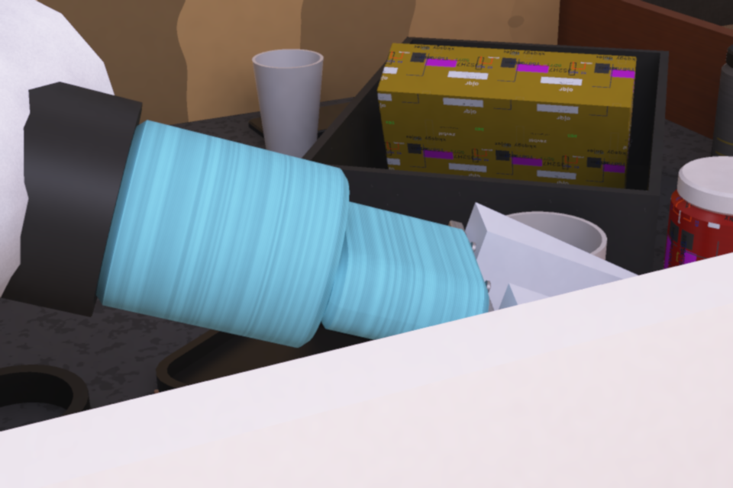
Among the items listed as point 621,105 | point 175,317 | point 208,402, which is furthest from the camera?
point 621,105

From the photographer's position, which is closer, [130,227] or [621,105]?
[130,227]

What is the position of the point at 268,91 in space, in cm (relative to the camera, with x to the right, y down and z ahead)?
(-9.8, -15.2, 114.6)

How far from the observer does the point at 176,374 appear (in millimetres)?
800

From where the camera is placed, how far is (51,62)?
0.41 m

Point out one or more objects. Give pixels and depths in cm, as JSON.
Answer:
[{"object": "box", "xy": [508, 113], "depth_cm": 92.0}]

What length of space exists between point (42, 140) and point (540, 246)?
203 mm

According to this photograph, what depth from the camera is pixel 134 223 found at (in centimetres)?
39.0

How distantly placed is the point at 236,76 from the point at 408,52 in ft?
1.32

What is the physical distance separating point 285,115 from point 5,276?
790 millimetres

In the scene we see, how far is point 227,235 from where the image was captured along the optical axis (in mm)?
396

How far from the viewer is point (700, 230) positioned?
74.3 centimetres

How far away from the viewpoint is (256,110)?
1.34m

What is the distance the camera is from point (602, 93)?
0.90 metres

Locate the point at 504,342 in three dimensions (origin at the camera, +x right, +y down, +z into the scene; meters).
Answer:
(0.028, 0.020, 0.237)

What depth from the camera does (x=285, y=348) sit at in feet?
2.73

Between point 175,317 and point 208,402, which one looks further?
point 175,317

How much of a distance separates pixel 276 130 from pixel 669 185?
392 mm
